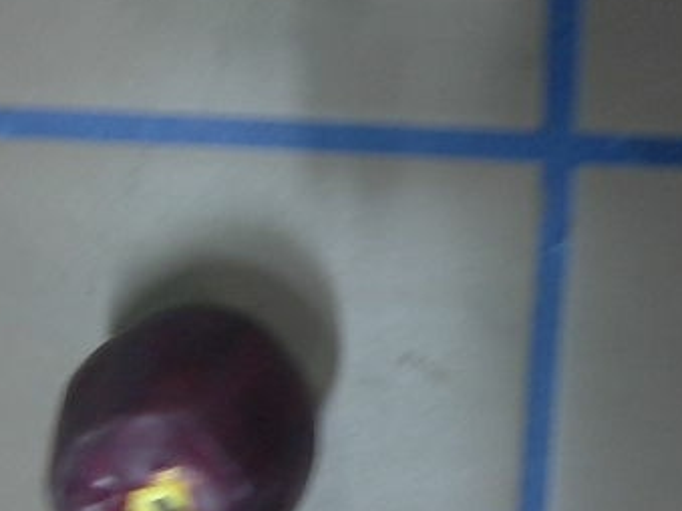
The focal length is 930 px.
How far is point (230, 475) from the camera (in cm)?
25.3
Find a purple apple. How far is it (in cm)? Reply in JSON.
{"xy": [182, 459], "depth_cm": 24.9}
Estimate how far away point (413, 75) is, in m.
0.273
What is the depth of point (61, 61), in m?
0.280
